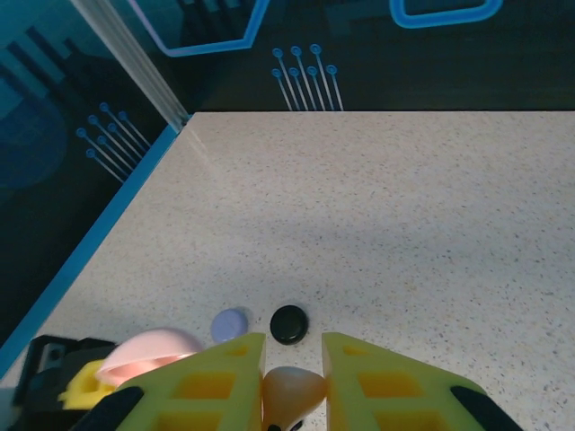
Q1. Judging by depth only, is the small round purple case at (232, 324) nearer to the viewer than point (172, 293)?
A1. yes

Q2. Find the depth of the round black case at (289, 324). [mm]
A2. It's roughly 432 millimeters from the lens.

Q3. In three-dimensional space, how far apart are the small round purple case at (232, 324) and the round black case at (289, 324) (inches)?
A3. Looks like 3.2 inches.

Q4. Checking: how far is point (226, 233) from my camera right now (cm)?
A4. 57.8 centimeters, roughly.

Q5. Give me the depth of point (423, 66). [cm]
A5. Around 52.3 centimeters.

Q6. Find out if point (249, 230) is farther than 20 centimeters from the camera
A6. yes

